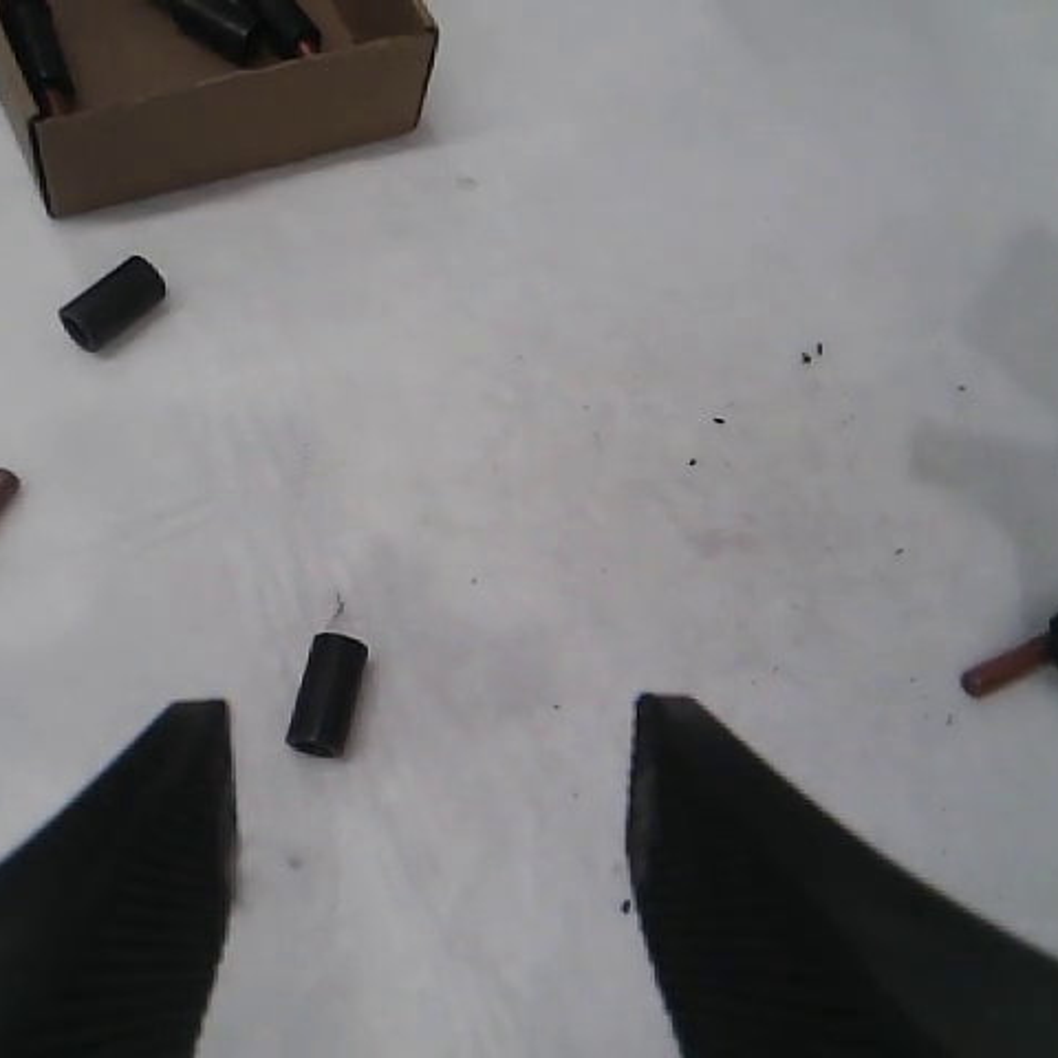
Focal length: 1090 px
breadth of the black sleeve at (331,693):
2cm
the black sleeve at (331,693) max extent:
4cm
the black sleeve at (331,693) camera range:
32cm
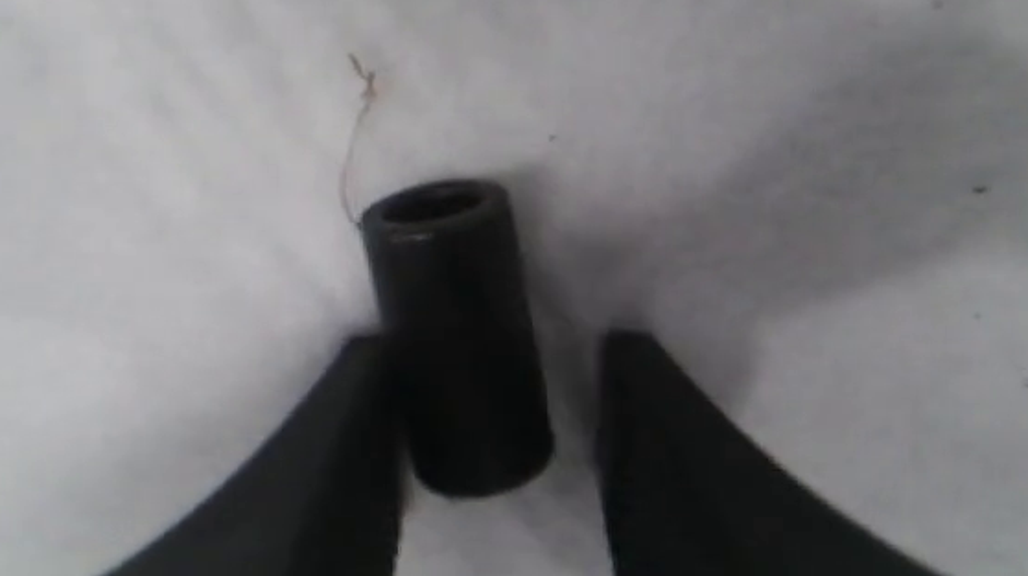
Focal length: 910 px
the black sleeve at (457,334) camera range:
10cm
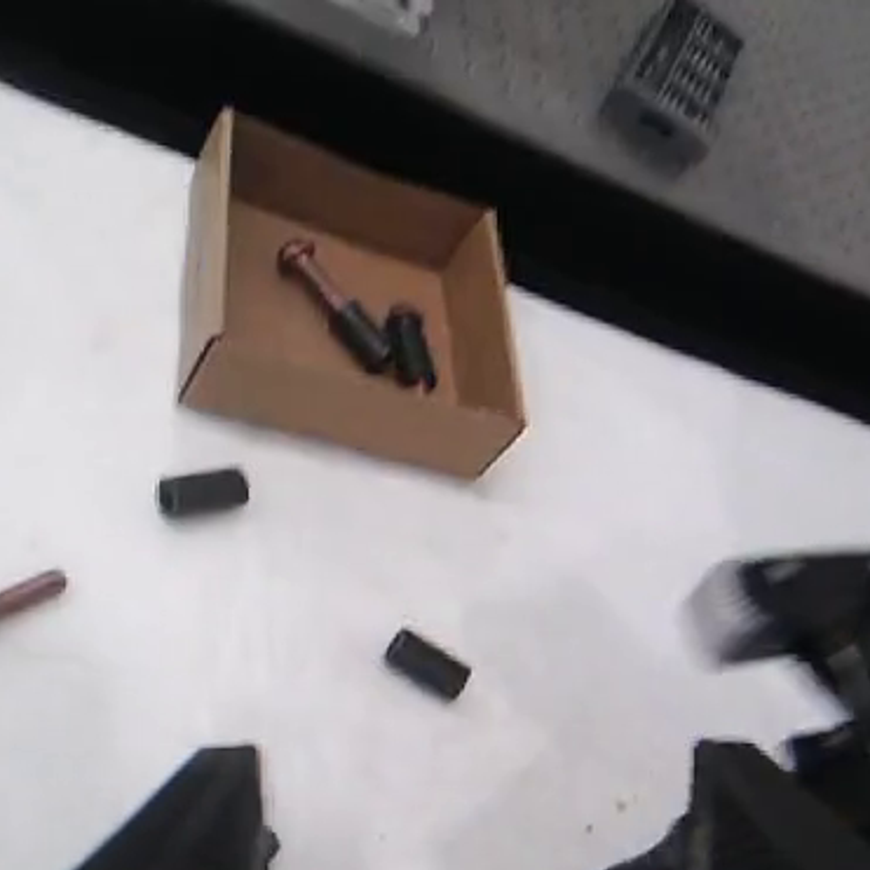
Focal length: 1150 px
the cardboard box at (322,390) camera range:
49cm
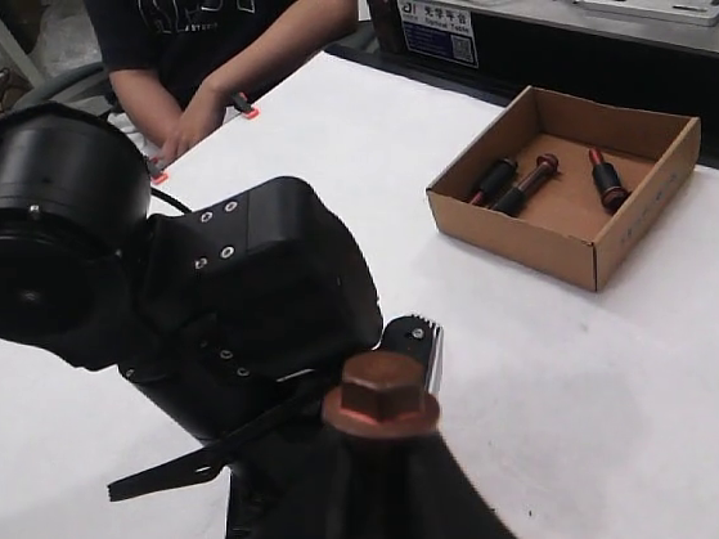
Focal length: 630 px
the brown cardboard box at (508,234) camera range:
46cm
